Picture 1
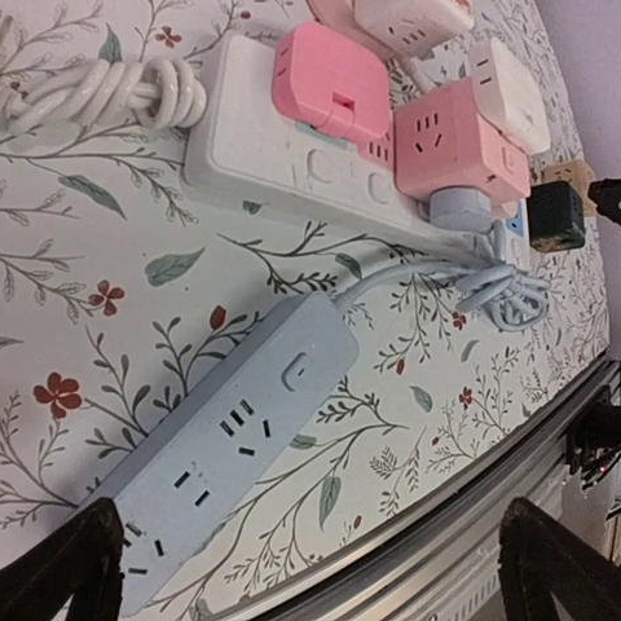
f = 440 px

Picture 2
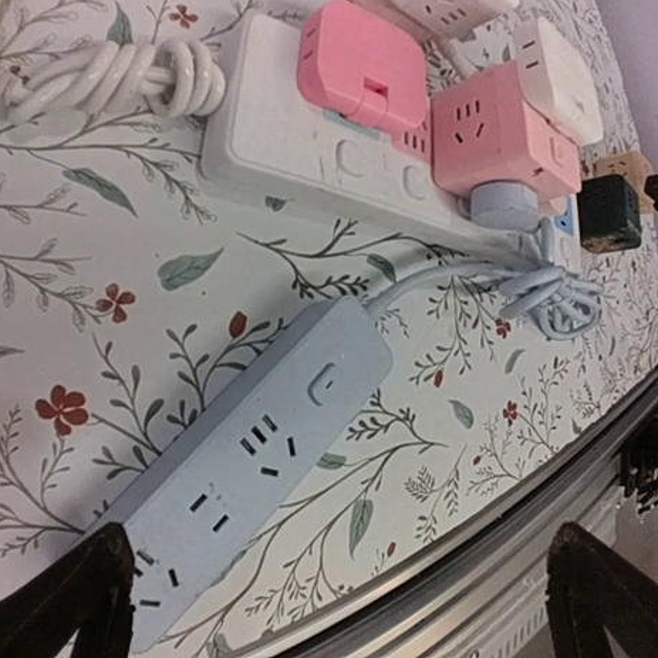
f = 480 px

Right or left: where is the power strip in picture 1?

Left.

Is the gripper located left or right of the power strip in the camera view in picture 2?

Right.

